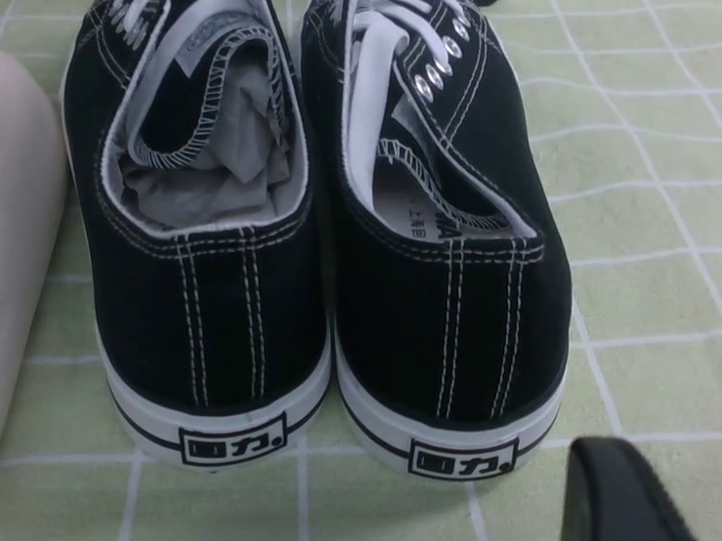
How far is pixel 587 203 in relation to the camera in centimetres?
36.1

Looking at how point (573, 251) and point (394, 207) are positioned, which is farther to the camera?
point (573, 251)

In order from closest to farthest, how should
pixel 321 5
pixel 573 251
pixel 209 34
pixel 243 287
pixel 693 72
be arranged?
pixel 243 287
pixel 209 34
pixel 321 5
pixel 573 251
pixel 693 72

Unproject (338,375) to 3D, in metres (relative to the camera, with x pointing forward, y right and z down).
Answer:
(0.266, -0.007, 0.032)

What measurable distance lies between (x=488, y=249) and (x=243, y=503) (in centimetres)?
10.6

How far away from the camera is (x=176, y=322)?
0.222 meters

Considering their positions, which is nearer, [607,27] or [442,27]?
[442,27]

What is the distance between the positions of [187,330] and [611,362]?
0.482 feet

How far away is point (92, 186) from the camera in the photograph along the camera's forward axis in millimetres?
228

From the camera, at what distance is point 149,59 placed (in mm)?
241

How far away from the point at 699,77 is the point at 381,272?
27.9 cm

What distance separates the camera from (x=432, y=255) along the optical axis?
0.210m

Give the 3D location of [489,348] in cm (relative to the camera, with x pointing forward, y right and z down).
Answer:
(22.3, 3.2, 2.0)

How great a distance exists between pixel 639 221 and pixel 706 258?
0.030 metres

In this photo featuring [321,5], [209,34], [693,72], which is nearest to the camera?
[209,34]

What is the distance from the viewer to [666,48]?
0.454 metres

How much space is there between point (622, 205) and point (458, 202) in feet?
0.513

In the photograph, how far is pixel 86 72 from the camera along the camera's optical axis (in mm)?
254

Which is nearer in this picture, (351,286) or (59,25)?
(351,286)

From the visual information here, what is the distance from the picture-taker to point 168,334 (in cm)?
22.5

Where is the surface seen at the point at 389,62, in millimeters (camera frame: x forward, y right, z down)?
(244, 8, -57)

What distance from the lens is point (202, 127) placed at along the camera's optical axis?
0.243m

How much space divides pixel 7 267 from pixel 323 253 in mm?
93
